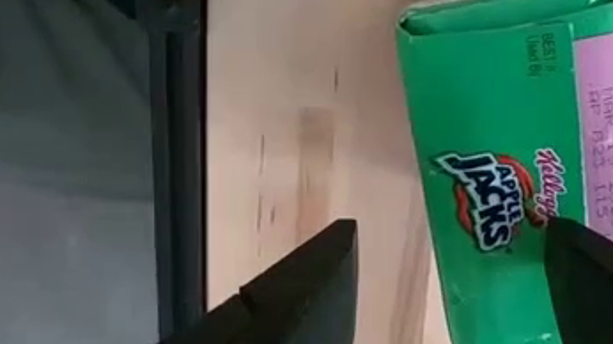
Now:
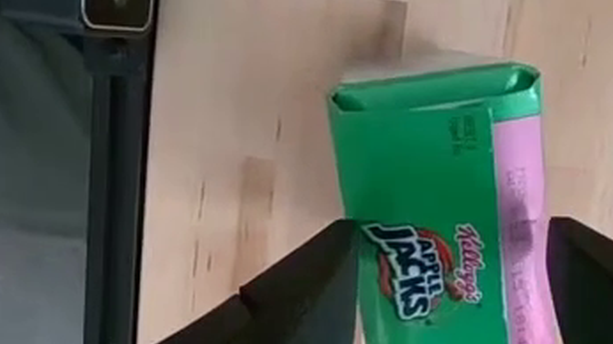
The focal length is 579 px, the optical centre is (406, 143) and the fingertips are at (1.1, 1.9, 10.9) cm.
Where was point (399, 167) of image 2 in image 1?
[473, 97]
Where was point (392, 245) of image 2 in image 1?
[470, 175]
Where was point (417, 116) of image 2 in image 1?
[492, 36]
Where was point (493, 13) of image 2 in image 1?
out of view
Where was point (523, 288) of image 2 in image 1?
[609, 215]
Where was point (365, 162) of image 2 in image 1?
[439, 89]
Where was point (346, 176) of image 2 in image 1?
[417, 107]
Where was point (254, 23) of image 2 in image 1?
out of view
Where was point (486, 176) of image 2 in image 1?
[567, 97]
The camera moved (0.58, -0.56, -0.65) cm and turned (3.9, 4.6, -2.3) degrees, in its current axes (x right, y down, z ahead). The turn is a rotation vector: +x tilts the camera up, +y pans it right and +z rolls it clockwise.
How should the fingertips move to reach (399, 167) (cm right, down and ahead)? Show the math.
Match in image 1: (473, 97)
Lens distortion: small
Corrected for the turn = (473, 97) rotated by (-3.9, -4.6, 2.3) degrees = (427, 138)
Parallax in y = 138 - 167 = -29 px
Pixels from centre = 138 - 143 = -5 px
Depth = (focal length · move down - pixels from centre · move ahead) / parallax = (579 · (-0.56) - (-5) · (-0.65)) / (-29) = (-324.24 - 3.25) / (-29) = -327.49 / (-29) = 11.3 cm
Right of the camera = (x - centre x) · depth / focal length = (399 - 406) · 11.3 / 579 = -0.1 cm
Down from the camera = (y - centre y) · depth / focal length = (167 - 143) · 11.3 / 579 = 0.5 cm
Offset = (right, down, depth) - fingertips = (-0.1, 0.5, 11.3) - (1.1, 1.9, 10.9) = (-1.2, -1.4, 0.4) cm
Between the fingers? maybe
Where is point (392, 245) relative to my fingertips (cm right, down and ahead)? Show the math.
Match in image 1: (470, 175)
Lens distortion: small
Corrected for the turn = (470, 175) rotated by (-3.9, -4.6, 2.3) degrees = (421, 216)
Parallax in x = 421 - 392 = 29 px
Pixels from centre = 421 - 406 = 15 px
Depth = (focal length · move right - pixels from centre · move ahead) / parallax = (579 · 0.58 - 15 · (-0.65)) / 29 = (335.82 - (-9.75)) / 29 = 345.57 / 29 = 11.9 cm
Right of the camera = (x - centre x) · depth / focal length = (392 - 406) · 11.9 / 579 = -0.3 cm
Down from the camera = (y - centre y) · depth / focal length = (245 - 143) · 11.9 / 579 = 2.1 cm
Offset = (right, down, depth) - fingertips = (-0.3, 2.1, 11.9) - (1.1, 1.9, 10.9) = (-1.4, 0.2, 1.0) cm
Between the fingers? maybe
